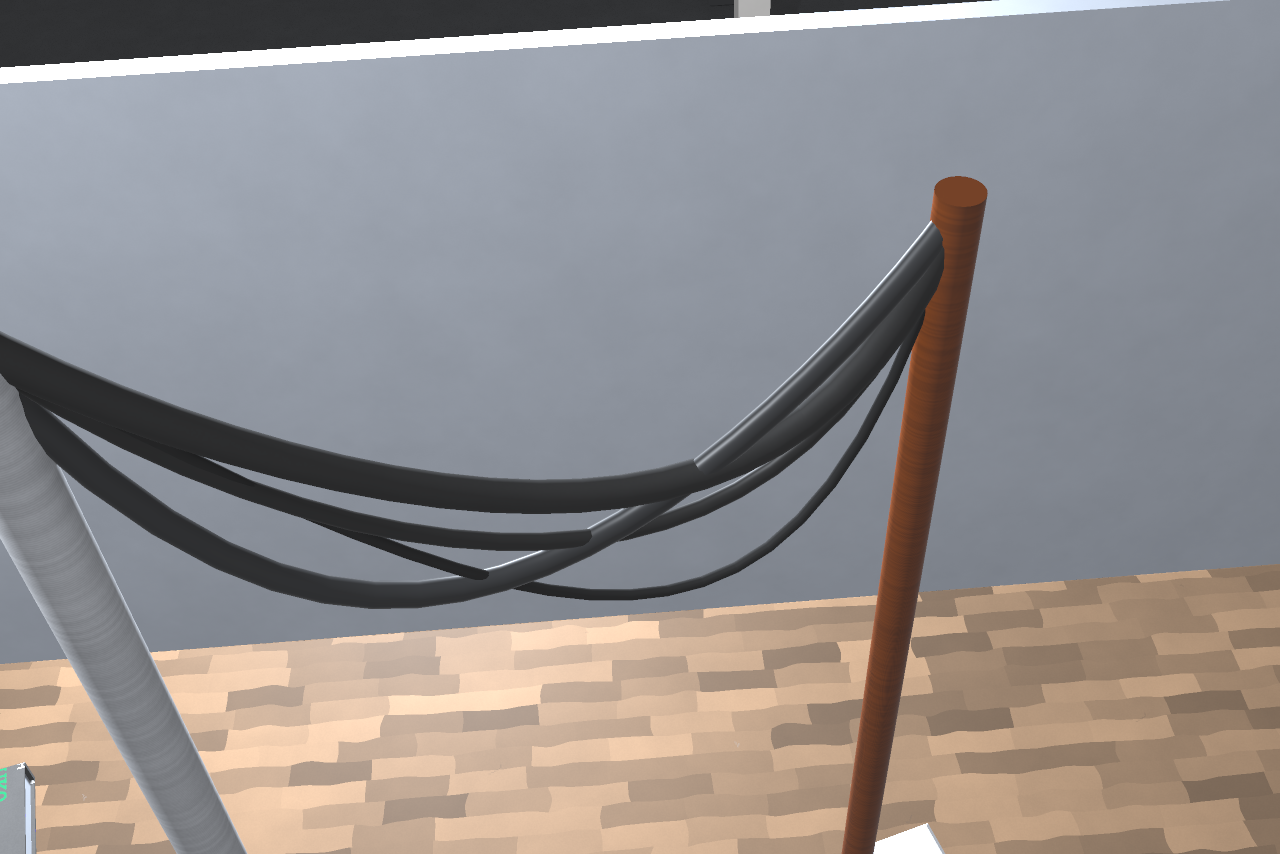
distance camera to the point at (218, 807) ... 0.39 m
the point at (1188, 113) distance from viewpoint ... 0.93 m
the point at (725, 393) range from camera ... 1.09 m
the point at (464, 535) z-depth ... 0.35 m
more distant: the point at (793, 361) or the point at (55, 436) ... The point at (793, 361)
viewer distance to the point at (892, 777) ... 0.69 m
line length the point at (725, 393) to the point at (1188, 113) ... 0.39 m
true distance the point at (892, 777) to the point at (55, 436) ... 0.50 m
